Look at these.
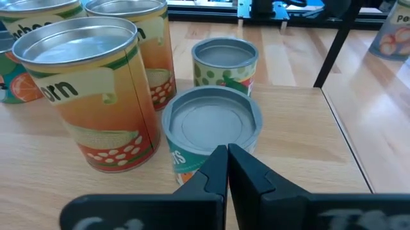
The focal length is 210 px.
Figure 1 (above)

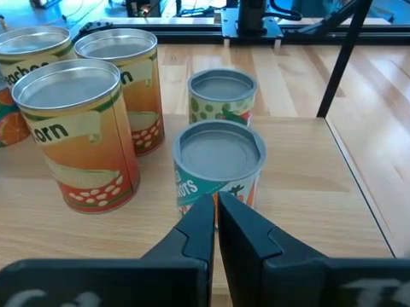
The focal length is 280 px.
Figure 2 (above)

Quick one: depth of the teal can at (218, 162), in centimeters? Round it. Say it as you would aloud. Nineteen centimetres.
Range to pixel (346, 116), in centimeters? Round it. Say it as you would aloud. Forty-one centimetres.
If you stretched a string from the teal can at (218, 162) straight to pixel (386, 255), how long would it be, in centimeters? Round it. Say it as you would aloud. Thirteen centimetres.
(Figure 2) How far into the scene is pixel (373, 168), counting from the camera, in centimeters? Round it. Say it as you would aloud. Thirty-three centimetres.
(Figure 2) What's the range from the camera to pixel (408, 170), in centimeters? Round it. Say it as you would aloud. Thirty-three centimetres.
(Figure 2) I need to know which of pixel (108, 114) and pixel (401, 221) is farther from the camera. Pixel (401, 221).
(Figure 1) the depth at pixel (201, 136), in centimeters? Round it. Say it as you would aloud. Thirteen centimetres.
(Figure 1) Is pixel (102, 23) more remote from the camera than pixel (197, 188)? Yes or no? Yes.
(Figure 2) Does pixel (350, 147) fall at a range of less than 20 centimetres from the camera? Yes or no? No.
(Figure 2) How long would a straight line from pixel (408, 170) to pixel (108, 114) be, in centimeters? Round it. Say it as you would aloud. Thirty-three centimetres.
